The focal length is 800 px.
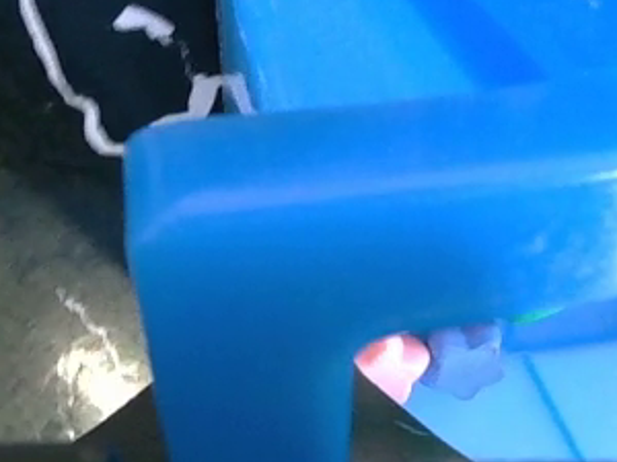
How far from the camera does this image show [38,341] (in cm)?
16.9

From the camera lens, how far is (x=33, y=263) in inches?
6.23

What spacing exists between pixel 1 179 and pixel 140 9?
40 millimetres

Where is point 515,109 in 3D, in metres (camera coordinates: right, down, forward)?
(0.014, -0.008, 0.056)

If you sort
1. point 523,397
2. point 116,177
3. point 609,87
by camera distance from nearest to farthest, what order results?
point 609,87 → point 116,177 → point 523,397

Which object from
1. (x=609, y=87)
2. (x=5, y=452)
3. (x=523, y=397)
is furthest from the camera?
(x=523, y=397)

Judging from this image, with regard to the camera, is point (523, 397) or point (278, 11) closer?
point (278, 11)

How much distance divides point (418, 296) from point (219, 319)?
0.013m

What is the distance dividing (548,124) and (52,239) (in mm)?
123

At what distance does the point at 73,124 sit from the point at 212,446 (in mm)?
104

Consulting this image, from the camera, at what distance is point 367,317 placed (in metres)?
0.053

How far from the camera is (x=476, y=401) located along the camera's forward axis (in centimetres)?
20.3

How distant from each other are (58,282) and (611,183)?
133 mm

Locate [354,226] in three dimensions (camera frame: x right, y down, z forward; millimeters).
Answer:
(3, 0, 50)

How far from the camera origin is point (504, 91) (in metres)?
0.058

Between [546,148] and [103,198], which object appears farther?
[103,198]

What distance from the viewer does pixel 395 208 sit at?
5.0cm

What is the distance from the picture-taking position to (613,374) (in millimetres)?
214

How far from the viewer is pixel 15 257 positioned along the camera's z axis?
156 millimetres

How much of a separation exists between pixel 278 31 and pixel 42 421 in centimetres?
12.7

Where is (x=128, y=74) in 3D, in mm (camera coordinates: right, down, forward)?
(-33, -29, 148)

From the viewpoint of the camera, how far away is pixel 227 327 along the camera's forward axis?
0.051 m

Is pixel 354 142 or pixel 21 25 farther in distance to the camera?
pixel 21 25
